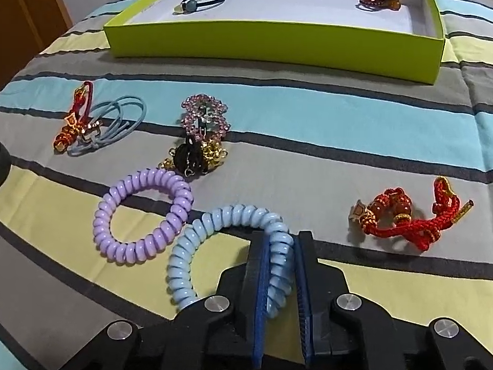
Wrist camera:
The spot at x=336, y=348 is 4.0cm above the bed.
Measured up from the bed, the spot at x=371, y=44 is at 2.3cm.
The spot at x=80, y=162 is 0.0cm above the bed.
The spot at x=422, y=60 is 1.7cm above the bed.
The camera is 12.0cm above the bed.
